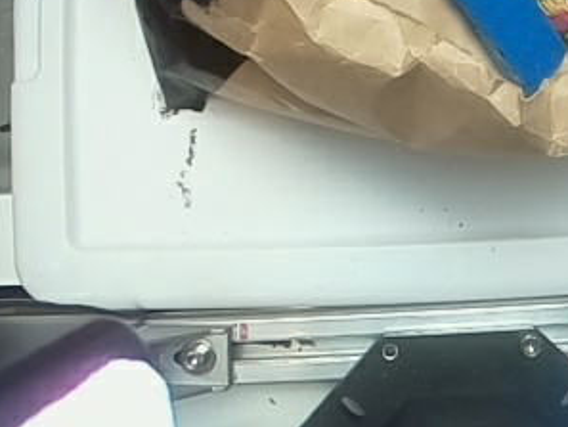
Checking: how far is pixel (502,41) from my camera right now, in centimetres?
Approximately 25.7 cm

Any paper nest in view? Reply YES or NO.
YES

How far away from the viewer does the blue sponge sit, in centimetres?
Approximately 25.7 cm

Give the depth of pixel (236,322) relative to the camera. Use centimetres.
Approximately 30.3 cm

